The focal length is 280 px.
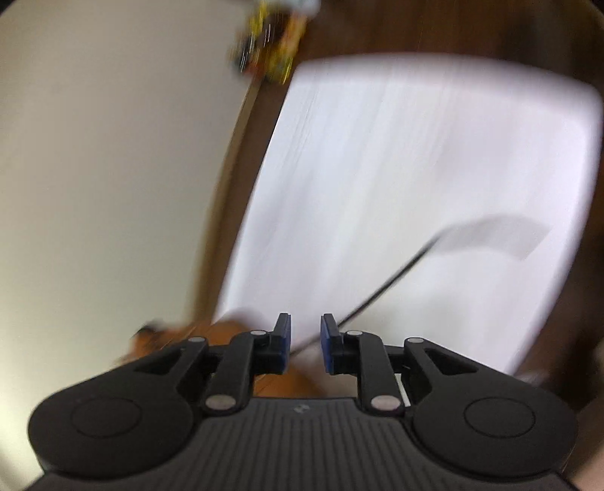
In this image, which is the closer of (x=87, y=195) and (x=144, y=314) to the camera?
(x=87, y=195)

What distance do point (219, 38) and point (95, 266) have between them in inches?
63.92

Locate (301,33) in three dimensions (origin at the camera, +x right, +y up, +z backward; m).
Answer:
(-0.019, 1.364, -1.297)

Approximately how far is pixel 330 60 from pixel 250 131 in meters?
0.683

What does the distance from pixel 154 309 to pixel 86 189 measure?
3.146 feet

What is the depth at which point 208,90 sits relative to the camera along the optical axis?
1.440 meters

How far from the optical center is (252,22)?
1166 millimetres

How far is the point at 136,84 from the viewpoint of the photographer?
1146 mm

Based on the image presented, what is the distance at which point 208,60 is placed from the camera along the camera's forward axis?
52.67 inches

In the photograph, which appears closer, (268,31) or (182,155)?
(268,31)

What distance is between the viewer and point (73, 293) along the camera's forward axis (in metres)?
1.314

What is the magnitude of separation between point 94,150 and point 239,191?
93.2 centimetres

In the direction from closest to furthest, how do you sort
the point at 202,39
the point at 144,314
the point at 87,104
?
the point at 87,104
the point at 202,39
the point at 144,314

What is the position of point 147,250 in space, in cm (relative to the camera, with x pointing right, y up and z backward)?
(-100.5, 4.9, -159.1)

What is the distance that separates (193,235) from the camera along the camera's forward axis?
1781 millimetres

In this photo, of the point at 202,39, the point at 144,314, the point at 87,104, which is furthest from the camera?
the point at 144,314

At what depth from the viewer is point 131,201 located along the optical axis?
1.413 metres

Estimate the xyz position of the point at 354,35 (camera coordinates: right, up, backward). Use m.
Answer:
(0.240, 1.076, -1.021)

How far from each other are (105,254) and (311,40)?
1.749 meters

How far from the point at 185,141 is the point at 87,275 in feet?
3.392

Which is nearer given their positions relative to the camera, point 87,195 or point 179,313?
point 87,195

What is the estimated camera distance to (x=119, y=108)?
1146mm

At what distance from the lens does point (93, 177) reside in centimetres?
120.0
